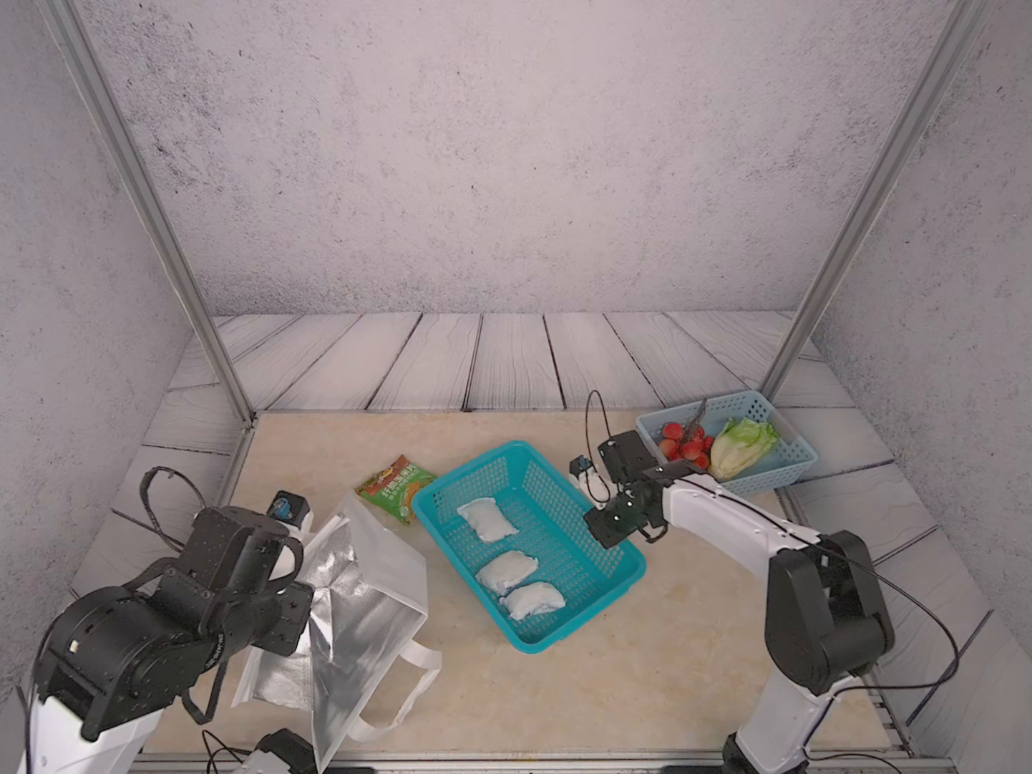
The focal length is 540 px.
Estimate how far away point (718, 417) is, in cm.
117.6
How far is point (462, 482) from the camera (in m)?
1.00
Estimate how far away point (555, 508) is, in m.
1.00
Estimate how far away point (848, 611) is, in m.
0.51
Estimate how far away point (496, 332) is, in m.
1.11
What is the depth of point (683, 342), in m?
1.14
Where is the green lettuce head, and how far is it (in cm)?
(741, 443), 108.6 cm
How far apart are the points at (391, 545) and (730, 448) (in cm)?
70.3
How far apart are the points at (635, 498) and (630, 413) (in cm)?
57.5
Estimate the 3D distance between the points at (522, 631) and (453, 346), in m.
0.59
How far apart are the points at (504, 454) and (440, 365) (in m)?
0.28
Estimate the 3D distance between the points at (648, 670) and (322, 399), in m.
0.88
